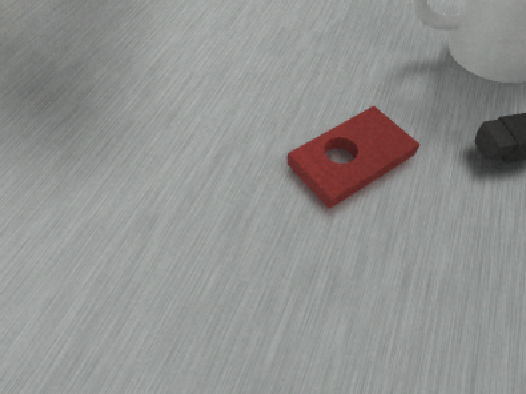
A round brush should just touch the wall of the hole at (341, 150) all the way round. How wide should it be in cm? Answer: 2.0 cm.
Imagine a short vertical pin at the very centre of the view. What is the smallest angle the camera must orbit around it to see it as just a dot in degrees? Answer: 35°.
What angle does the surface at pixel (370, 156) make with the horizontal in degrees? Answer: 0°.
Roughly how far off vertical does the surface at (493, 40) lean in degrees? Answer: 2°.
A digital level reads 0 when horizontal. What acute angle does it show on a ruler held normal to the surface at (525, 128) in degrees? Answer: 90°.
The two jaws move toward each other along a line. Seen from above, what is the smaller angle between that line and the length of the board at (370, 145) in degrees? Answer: 36°.
